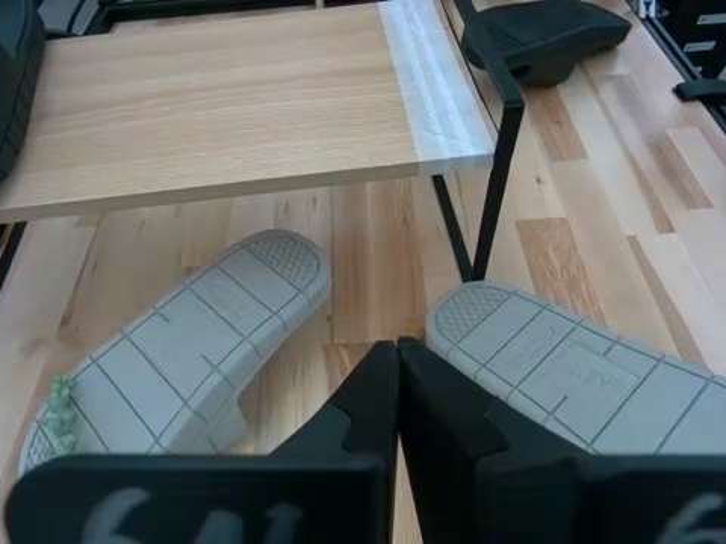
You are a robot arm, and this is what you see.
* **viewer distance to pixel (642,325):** 366 mm
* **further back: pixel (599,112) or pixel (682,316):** pixel (599,112)
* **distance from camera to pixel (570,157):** 487 mm
